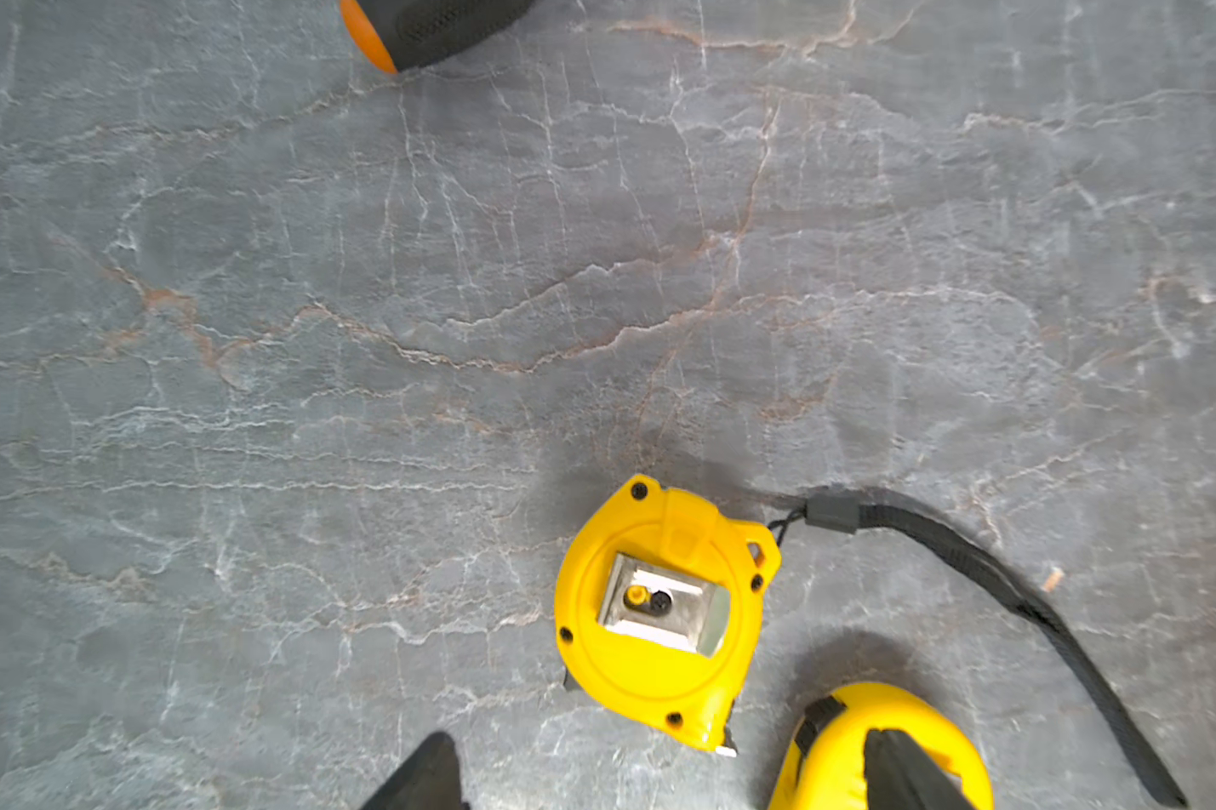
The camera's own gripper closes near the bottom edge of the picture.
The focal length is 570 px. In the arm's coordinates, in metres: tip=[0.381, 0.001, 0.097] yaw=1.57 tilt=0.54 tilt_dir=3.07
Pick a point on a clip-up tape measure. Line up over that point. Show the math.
Clip-up tape measure: pixel (661, 609)
Where the gripper would land: (645, 662)
Gap right in the image ≈ 0.005 m
Gap up in the image ≈ 0.013 m
Image right, in the arm's axes = (cos(yaw), sin(yaw)) = (cos(1.57), sin(1.57)) = (0.001, 1.000)
Image up, in the arm's axes = (-sin(yaw), cos(yaw)) = (-1.000, 0.001)
Move = gap right × image right + gap up × image up = 0.005 × (0.001, 1.000) + 0.013 × (-1.000, 0.001) = (-0.013, 0.005) m
Goal = tip + move = (0.381, 0.001) + (-0.013, 0.005) = (0.368, 0.006) m
Distance to move = √((-0.013)² + 0.005²) = 0.014 m
Lined up before the move (within 0.02 m)? 0.014 < 0.02, so yes
